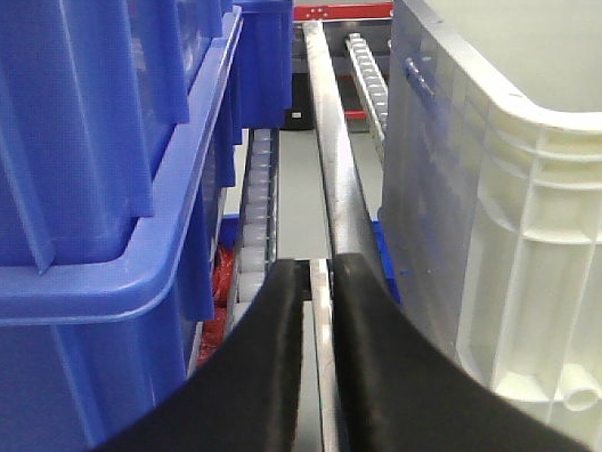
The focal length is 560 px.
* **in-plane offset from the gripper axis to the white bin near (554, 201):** right 92mm, down 24mm
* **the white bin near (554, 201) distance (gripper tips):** 130mm
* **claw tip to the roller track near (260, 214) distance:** 425mm
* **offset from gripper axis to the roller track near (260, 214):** left 44mm, down 185mm
